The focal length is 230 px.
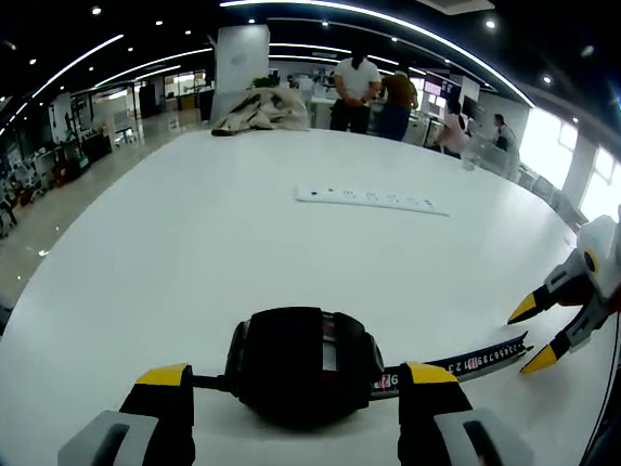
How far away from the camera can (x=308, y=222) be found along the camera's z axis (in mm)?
312

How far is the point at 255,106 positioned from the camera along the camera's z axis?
88.0 cm

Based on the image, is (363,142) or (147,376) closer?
(147,376)

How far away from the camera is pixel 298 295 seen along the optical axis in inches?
8.43

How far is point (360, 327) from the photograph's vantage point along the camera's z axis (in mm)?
109

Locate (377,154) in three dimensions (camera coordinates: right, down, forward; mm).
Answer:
(201, -240, 648)

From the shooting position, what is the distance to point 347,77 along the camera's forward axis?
199.1cm

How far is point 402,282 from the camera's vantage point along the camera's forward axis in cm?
24.0

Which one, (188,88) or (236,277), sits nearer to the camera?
(236,277)

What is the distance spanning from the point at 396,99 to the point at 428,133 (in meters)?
0.884

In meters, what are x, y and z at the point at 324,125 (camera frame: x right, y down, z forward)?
(0.181, -1.380, 2.714)

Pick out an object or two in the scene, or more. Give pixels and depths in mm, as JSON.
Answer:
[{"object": "tape measure", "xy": [303, 363], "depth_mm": 84}]

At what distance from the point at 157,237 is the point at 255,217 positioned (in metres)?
0.140

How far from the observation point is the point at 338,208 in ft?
1.153

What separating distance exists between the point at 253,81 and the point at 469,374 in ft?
12.786

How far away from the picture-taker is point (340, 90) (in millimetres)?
2101

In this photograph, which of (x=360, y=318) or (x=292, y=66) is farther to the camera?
(x=292, y=66)

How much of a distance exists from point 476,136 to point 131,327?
3.361 m
